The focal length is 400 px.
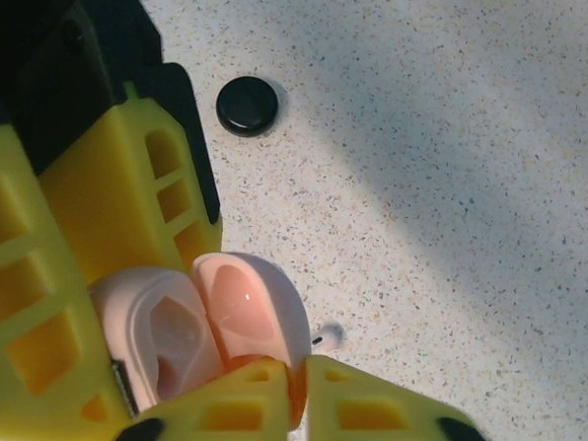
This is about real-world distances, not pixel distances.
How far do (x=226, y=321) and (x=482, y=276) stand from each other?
0.26 metres

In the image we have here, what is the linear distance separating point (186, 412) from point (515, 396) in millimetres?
296

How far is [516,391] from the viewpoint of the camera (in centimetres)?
28.2

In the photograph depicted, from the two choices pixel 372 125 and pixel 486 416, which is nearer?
pixel 486 416

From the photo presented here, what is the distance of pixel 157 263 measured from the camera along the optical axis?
93mm

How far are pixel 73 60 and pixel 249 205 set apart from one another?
0.23 meters

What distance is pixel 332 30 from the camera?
1.133ft

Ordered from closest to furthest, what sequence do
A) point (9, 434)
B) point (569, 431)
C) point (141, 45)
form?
1. point (9, 434)
2. point (141, 45)
3. point (569, 431)

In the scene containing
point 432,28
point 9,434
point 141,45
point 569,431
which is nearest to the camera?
point 9,434

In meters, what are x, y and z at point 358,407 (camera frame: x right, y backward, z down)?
(0.012, -0.071, 0.034)

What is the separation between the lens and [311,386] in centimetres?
7.3

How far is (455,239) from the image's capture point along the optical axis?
0.31m

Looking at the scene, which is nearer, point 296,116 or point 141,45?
point 141,45

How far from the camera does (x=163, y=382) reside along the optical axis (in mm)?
79

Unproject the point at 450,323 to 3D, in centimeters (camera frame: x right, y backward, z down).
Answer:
(11.6, -29.2, 7.7)

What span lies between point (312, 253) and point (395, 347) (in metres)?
0.09

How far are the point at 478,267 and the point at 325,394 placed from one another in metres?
0.27

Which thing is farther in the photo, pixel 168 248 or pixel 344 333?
pixel 344 333

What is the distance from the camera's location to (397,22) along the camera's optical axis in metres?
0.35

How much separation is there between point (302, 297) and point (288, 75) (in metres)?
0.18

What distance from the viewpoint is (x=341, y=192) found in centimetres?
31.2

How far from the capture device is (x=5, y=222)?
6.4 centimetres

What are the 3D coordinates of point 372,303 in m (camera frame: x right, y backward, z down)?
(0.058, -0.293, 0.062)
